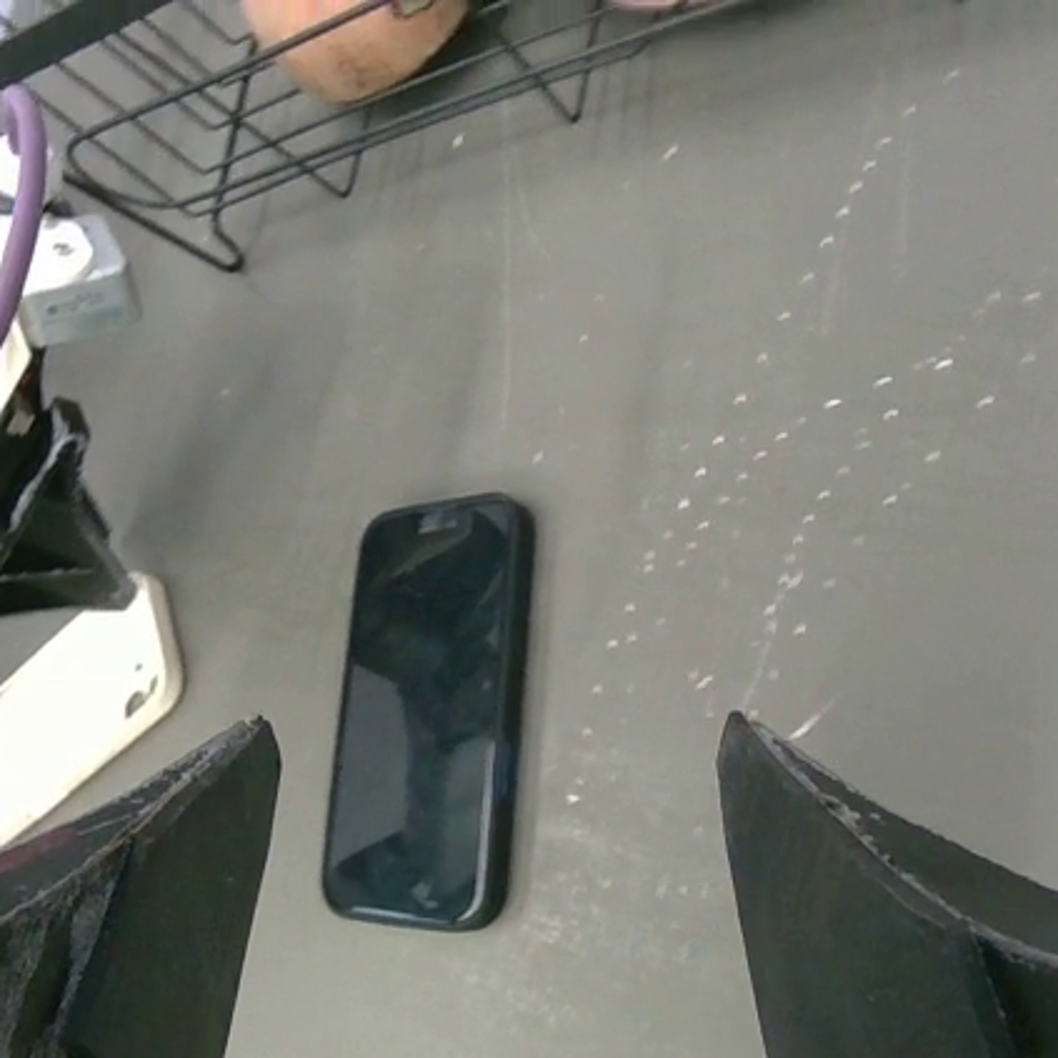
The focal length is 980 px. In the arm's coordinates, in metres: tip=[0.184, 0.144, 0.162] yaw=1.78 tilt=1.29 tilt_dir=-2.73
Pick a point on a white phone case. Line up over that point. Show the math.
White phone case: at (103, 681)
Going straight down, the gripper lands at: (813, 845)
Offset right in the image ≈ -0.329 m
Offset up in the image ≈ 0.094 m
Image right, in the arm's axes = (cos(yaw), sin(yaw)) = (cos(1.78), sin(1.78)) = (-0.208, 0.978)
Image up, in the arm's axes = (-sin(yaw), cos(yaw)) = (-0.978, -0.208)
Move = offset right × image right + offset up × image up = -0.329 × (-0.208, 0.978) + 0.094 × (-0.978, -0.208) = (-0.023, -0.341) m
Target = tip + move = (0.184, 0.144) + (-0.023, -0.341) = (0.161, -0.197) m
Length of the move = √((-0.023)² + (-0.341)²) = 0.342 m
Lined up already (within 0.02 m)? 0.342 ≥ 0.02, so no
